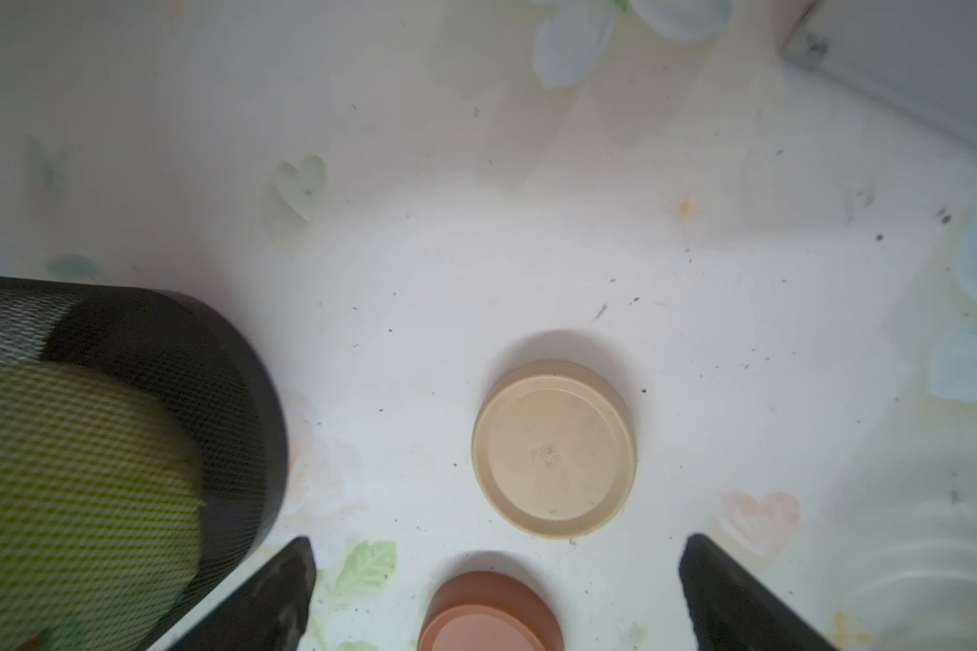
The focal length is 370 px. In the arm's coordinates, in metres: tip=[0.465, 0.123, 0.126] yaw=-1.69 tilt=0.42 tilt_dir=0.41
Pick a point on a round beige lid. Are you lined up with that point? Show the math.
Round beige lid: pixel (553, 449)
Spot straight below the gripper: (542, 426)
Offset right in the picture ~ 0.005 m
Offset up in the picture ~ -0.011 m
Picture right, in the arm's axes = (cos(yaw), sin(yaw)) = (cos(-1.69), sin(-1.69)) = (-0.119, -0.993)
Picture up, in the arm's axes = (-sin(yaw), cos(yaw)) = (0.993, -0.119)
Move = offset right * picture right + offset up * picture up = 0.005 * (-0.119, -0.993) + (-0.011) * (0.993, -0.119) = (-0.012, -0.004) m
Target = tip + move = (0.465, 0.123) + (-0.012, -0.004) = (0.453, 0.119) m
Length of the move = sqrt((-0.012)**2 + (-0.004)**2) = 0.013 m
Lined up (within 0.02 m)? 0.013 < 0.02, so yes
